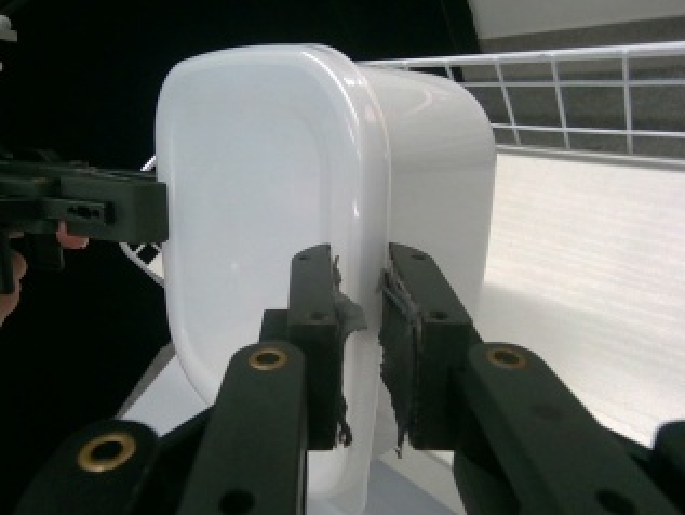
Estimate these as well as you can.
Query: quick check: the point at column 189, row 312 or the point at column 219, row 431 closer to cam?
Result: The point at column 219, row 431.
Query: quick check: the point at column 193, row 78 or the point at column 504, row 403 closer to cam?
Result: The point at column 504, row 403.
Query: quick check: the point at column 55, row 210 or the point at column 556, row 390 closer to cam?
Result: The point at column 556, row 390.
Query: Report the depth value at the point at column 266, row 278. Roughly is fine. Don't use digits.
Result: Sixteen centimetres.
